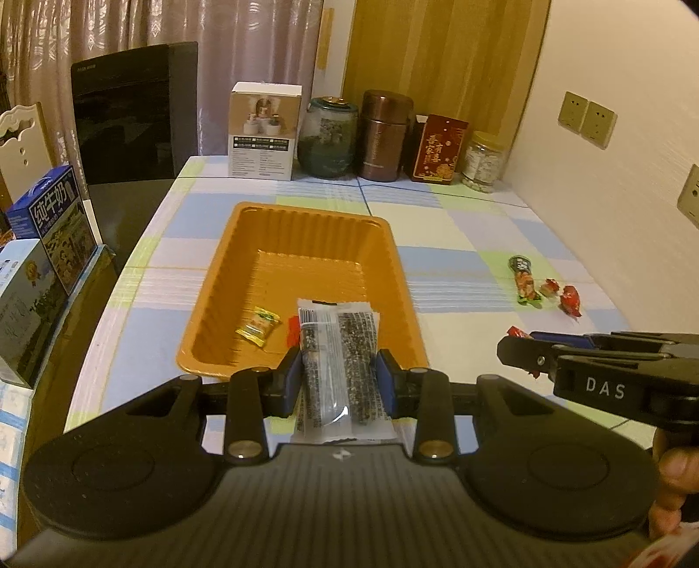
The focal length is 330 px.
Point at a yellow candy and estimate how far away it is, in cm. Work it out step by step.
Pixel: (258, 326)
Endpoints: (248, 318), (271, 334)
Apparent size = √((271 − 248)² + (334 − 318)²) = 28 px
True size ≈ 2.9 cm
Depth = focal length × true size / apparent size = 330 × 2.9 / 28 = 34.2 cm
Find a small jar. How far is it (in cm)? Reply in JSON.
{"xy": [483, 162], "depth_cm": 70.4}
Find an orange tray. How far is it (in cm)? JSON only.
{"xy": [306, 227], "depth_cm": 44.2}
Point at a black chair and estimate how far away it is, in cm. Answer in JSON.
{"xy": [131, 114], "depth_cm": 62.9}
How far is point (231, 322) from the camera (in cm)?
33.6
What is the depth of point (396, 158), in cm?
68.0
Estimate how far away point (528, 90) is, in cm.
66.9
